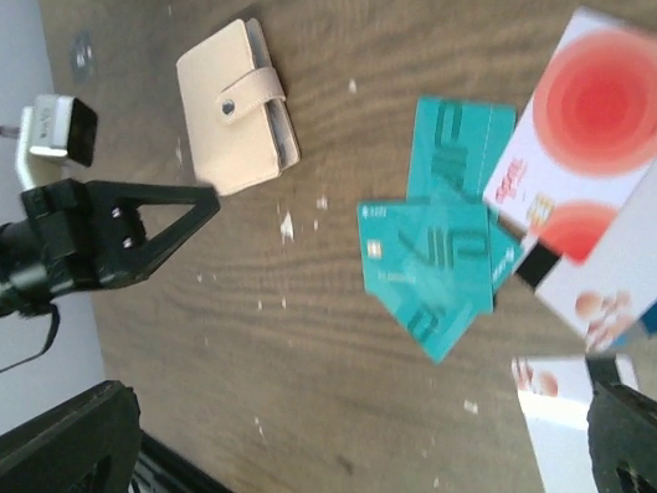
Question: To back away from the teal card at (462, 137), should the gripper move toward the left or right side of the image?
Answer: Left.

Question: After the wrist spins the camera 360 degrees about its viewing axis, where does the teal card at (462, 137) appear, right or left?
Answer: Right.

